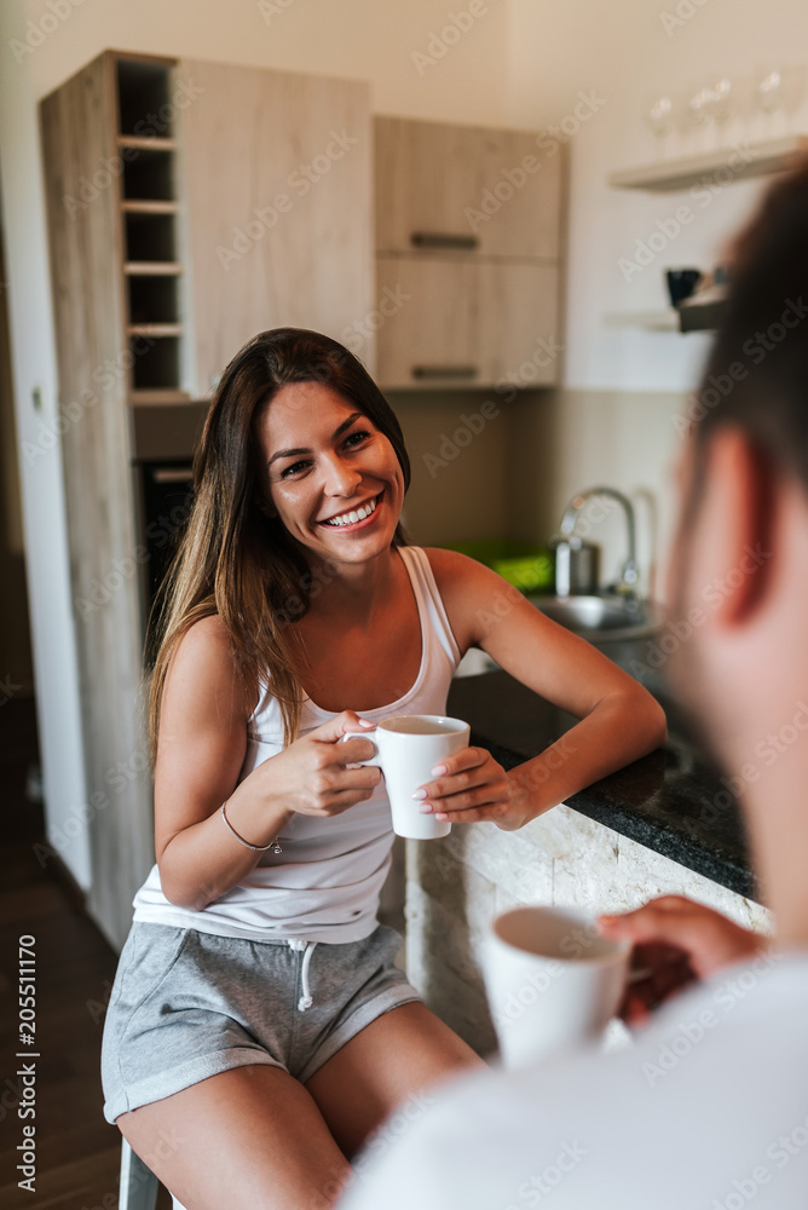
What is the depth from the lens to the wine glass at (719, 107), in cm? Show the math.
Opposite edges: (714, 80), (721, 144)
Actual span parallel to the image plane ≈ 15.0 cm
Span in pixels = √((721 - 714)² + (144 - 80)²) = 64 px
Focal length ≈ 1090 px
Depth = focal length × actual span / span in pixels = 1090 × 15.0 / 64 = 255.5 cm
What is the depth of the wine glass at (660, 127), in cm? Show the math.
Opposite edges: (665, 95), (658, 158)
Actual span parallel to the image plane ≈ 15.7 cm
Span in pixels = √((665 - 658)² + (158 - 95)²) = 63 px
Depth = focal length × actual span / span in pixels = 1090 × 15.7 / 63 = 271.6 cm
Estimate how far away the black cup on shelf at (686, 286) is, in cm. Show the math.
Opposite edges: (677, 268), (677, 308)
Actual span parallel to the image plane ≈ 9.3 cm
Span in pixels = 308 - 268 = 40 px
Depth = focal length × actual span / span in pixels = 1090 × 9.3 / 40 = 253.4 cm
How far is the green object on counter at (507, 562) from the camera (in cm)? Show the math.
Opposite edges: (446, 545), (554, 564)
Actual span parallel to the image plane ≈ 32.8 cm
Span in pixels = √((554 - 446)² + (564 - 545)²) = 110 px
Depth = focal length × actual span / span in pixels = 1090 × 32.8 / 110 = 325.0 cm
